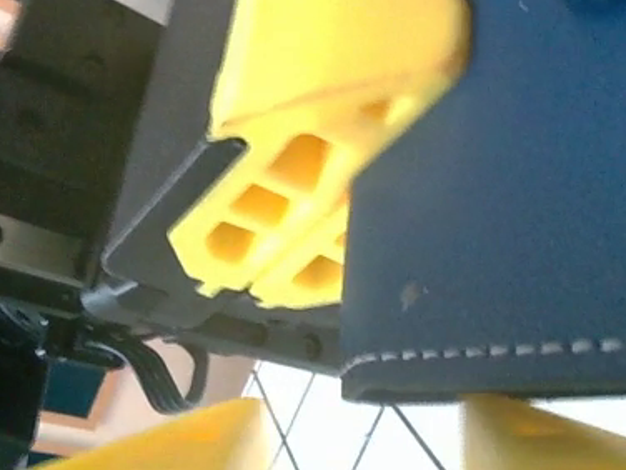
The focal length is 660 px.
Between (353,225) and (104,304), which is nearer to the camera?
(353,225)

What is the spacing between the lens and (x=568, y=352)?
7.1 cm

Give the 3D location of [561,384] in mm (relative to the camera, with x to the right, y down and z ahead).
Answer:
(27, 16, 71)

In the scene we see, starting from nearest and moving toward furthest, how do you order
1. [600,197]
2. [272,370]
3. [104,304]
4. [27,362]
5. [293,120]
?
[600,197] < [293,120] < [104,304] < [27,362] < [272,370]

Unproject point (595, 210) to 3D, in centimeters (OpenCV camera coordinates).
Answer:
(3.2, -0.3, 7.2)

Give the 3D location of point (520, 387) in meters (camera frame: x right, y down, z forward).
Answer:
(0.024, 0.017, 0.075)

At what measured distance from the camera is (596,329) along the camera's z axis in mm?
69

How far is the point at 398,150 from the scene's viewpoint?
0.099 m

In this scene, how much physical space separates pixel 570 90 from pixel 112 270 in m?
0.078

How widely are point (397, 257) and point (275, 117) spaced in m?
0.026

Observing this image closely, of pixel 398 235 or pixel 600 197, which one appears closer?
pixel 600 197

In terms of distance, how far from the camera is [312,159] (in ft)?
0.334

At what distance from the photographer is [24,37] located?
134 millimetres

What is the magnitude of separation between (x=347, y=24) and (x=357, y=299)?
0.040 m

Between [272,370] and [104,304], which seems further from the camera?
[272,370]

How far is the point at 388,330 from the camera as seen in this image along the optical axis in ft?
0.304

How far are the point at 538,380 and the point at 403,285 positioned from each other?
0.97 inches

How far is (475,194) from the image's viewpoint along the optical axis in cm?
8.6

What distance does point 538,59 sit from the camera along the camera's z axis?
81 millimetres

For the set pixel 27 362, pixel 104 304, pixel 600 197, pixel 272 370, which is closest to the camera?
pixel 600 197

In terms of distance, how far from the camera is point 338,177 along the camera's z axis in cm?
10.2

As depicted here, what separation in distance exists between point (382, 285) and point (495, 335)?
0.021 m
